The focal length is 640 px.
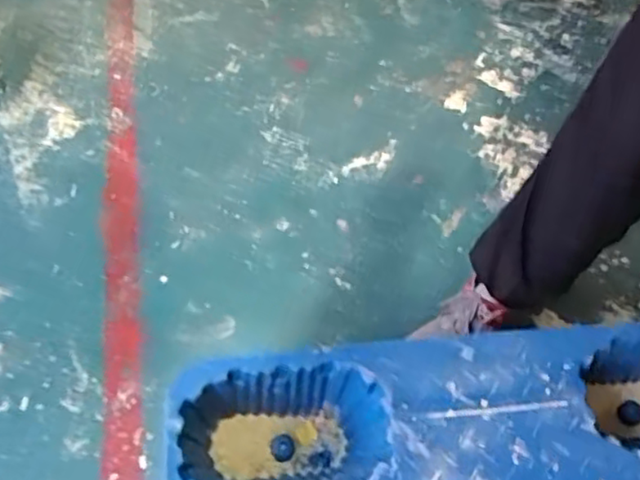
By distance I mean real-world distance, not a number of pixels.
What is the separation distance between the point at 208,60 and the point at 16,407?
65.1 cm

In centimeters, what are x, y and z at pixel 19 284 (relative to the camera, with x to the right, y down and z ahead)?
(-43.8, 5.9, 96.7)

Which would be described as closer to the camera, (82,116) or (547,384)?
(547,384)

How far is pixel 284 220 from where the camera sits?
1034mm

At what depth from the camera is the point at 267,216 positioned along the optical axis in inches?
40.83

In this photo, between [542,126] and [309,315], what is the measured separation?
0.55 m

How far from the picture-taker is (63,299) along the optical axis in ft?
3.12

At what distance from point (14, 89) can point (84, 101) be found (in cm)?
12.4

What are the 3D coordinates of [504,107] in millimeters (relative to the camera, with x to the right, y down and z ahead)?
(343, -248, 1168)

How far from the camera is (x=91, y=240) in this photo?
0.99 meters

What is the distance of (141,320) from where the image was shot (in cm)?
94.9

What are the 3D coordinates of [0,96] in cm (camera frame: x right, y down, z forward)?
(-55.3, -25.2, 110.3)

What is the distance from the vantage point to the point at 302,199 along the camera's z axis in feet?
3.45

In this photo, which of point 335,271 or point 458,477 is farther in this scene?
point 335,271

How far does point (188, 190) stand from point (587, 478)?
0.68 meters

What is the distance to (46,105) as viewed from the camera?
1.11 metres

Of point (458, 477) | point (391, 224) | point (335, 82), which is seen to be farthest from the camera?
point (335, 82)

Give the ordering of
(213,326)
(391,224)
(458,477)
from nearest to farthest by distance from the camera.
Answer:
1. (458,477)
2. (213,326)
3. (391,224)

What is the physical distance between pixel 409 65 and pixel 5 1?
78.7 centimetres

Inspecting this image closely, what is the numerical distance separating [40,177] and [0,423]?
37.1cm

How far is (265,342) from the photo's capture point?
0.94 m

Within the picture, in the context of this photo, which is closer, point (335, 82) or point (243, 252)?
point (243, 252)

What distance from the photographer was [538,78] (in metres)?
1.21
